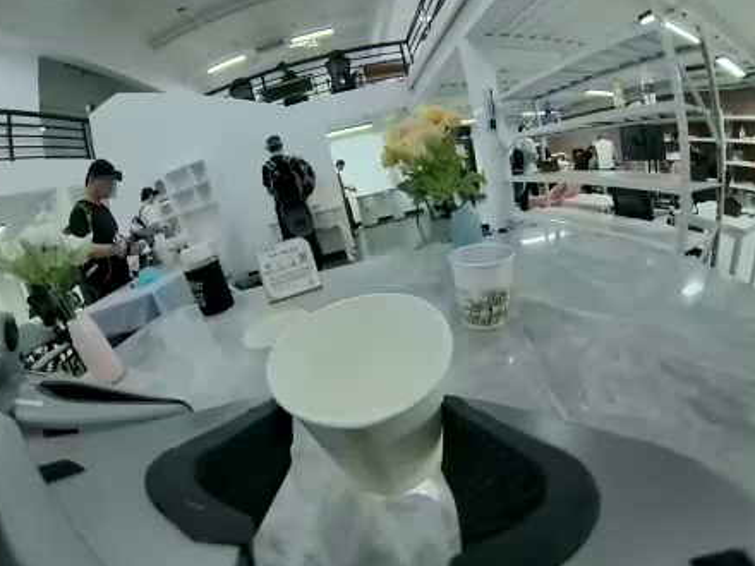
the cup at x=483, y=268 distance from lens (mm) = 253
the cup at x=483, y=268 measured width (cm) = 6.0
